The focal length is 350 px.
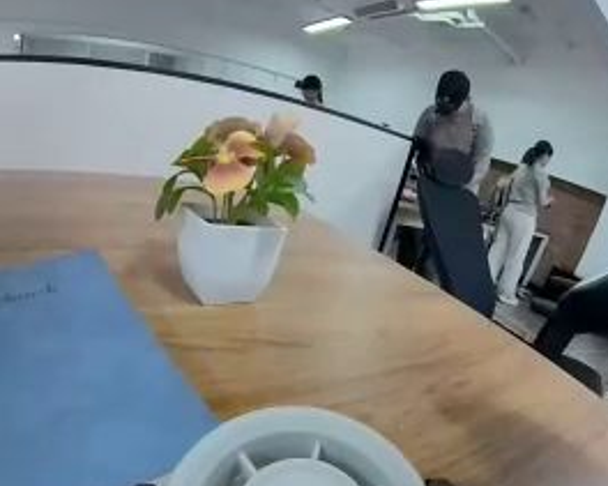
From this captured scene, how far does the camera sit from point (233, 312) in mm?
264

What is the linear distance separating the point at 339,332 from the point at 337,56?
21.672 feet

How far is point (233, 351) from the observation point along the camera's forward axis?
0.214 meters

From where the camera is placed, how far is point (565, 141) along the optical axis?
3654mm

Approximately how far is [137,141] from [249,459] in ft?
2.524

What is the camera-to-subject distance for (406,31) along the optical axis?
5.248 m

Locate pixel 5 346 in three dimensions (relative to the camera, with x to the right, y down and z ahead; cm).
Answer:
(-16.1, 4.9, 14.5)

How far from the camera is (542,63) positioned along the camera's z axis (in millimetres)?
3820

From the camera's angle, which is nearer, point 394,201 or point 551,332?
point 551,332

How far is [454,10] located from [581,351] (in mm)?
3756

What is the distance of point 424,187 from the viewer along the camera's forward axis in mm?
1017

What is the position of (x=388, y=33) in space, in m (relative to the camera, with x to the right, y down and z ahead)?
(1.386, -3.527, 5.517)

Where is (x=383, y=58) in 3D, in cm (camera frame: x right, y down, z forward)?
(130.3, -308.1, 558.0)

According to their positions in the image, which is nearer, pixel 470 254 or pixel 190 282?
pixel 190 282

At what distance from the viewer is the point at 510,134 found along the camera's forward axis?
416.8 centimetres

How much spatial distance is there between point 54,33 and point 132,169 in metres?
5.603

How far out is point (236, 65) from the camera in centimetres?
556.6

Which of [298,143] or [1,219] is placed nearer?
[298,143]

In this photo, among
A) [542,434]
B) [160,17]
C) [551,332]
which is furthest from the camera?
[160,17]

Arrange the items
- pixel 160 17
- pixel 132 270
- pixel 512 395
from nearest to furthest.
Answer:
pixel 512 395
pixel 132 270
pixel 160 17

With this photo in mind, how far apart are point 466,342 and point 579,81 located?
489.4cm

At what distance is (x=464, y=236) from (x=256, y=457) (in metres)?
1.197

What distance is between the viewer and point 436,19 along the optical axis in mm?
3802
